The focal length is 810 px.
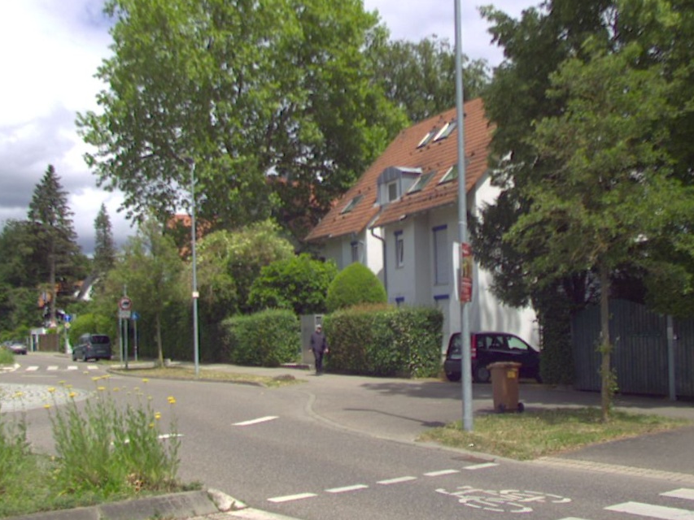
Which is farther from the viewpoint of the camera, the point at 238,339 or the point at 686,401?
the point at 238,339

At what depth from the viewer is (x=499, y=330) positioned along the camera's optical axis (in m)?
30.8

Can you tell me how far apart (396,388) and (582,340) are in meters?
5.32

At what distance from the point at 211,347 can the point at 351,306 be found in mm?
13606

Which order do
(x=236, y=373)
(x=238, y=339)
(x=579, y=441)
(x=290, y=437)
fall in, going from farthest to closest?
(x=238, y=339) > (x=236, y=373) > (x=290, y=437) > (x=579, y=441)

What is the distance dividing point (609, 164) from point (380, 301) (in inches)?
680

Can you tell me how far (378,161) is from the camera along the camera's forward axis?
42.8m

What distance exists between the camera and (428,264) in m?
33.2

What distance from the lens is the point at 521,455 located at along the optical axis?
975cm

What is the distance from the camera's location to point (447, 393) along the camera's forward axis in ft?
65.8

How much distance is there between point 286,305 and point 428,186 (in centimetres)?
784

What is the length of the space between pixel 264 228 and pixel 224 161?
3.90 meters

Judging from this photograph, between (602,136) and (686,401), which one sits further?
(686,401)

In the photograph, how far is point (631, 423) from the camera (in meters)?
12.7

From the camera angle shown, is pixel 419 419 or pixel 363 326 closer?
pixel 419 419

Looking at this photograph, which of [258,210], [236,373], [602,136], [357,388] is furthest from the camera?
[258,210]

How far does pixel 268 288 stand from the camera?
35.8 metres

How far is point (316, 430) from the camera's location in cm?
1278

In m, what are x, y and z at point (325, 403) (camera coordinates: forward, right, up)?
(17.84, -0.50, -3.09)

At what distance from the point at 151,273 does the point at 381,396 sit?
682 inches

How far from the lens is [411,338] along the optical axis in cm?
2502

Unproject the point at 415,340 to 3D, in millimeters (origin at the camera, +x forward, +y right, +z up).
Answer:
(24965, 2091, -2422)

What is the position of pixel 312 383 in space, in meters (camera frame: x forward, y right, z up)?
(25.60, -1.08, -3.82)
